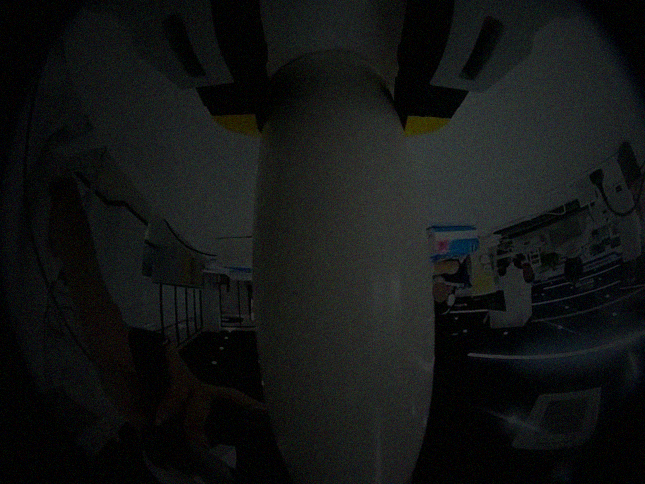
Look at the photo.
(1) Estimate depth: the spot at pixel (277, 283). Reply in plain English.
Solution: Roughly 2.5 inches.
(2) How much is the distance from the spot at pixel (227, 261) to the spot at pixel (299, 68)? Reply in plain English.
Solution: I'd say 14.7 inches.
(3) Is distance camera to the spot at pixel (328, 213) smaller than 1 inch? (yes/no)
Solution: No.
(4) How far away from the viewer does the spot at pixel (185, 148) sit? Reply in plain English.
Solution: The spot at pixel (185, 148) sits about 5.6 inches away.
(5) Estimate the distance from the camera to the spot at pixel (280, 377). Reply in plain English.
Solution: It's 2.2 inches away.
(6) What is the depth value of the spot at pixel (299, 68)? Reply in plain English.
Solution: It's about 3.1 inches away.
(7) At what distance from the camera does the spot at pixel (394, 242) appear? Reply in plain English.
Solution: Approximately 2.4 inches.
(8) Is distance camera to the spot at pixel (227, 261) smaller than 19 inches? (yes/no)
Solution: Yes.
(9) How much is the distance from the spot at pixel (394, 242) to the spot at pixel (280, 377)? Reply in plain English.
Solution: My estimate is 2.2 inches.
